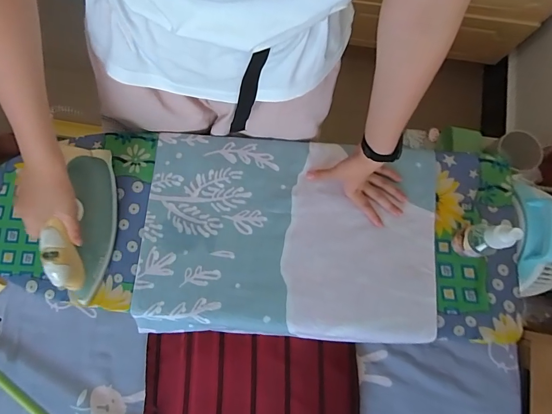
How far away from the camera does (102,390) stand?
2.310 feet

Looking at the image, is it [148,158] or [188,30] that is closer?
[188,30]

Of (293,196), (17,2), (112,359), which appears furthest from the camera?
(112,359)

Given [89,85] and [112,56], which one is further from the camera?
[89,85]

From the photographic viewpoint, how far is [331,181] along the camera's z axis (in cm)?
60.7

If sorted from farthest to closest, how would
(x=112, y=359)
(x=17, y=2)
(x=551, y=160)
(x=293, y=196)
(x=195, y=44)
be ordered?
1. (x=551, y=160)
2. (x=112, y=359)
3. (x=293, y=196)
4. (x=195, y=44)
5. (x=17, y=2)

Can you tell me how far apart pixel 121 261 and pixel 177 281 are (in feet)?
0.318

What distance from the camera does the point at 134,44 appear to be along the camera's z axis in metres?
0.406

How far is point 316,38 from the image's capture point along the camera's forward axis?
0.426 metres

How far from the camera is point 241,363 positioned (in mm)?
692

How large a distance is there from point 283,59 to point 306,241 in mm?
282

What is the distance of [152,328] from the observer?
1.859 feet

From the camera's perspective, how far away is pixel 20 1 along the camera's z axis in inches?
12.49

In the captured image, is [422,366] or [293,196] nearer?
[293,196]

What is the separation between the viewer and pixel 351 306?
0.573 metres

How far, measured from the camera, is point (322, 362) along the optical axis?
0.694 m

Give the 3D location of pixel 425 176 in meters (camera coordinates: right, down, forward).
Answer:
(0.245, -0.051, 0.625)

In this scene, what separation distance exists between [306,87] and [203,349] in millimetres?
518

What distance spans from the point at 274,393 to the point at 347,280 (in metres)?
0.278

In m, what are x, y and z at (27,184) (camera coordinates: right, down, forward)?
(-0.308, -0.027, 0.420)

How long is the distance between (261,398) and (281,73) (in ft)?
1.874

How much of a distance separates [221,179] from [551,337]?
0.687 metres

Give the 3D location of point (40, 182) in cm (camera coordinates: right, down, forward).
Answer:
(-29.4, -3.1, 42.4)
